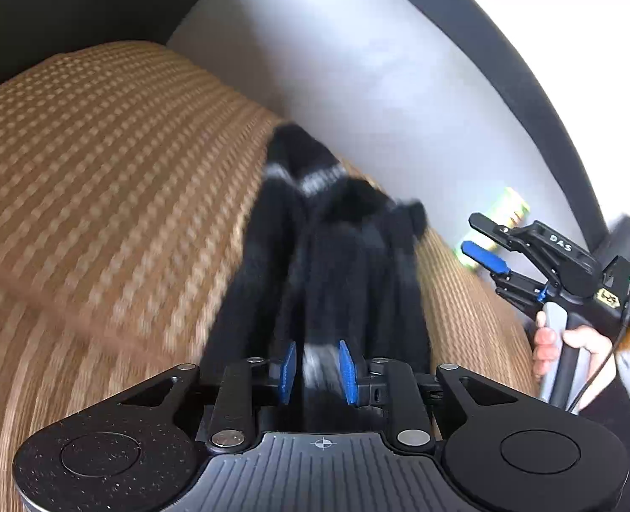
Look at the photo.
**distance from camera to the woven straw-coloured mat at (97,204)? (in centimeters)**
18.2

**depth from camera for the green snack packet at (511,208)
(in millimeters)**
597

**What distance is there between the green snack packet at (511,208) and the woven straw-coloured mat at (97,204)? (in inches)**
28.6

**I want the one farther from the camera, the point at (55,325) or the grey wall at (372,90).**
grey wall at (372,90)

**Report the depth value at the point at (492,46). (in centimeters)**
42.6

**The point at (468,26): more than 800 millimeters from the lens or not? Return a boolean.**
false

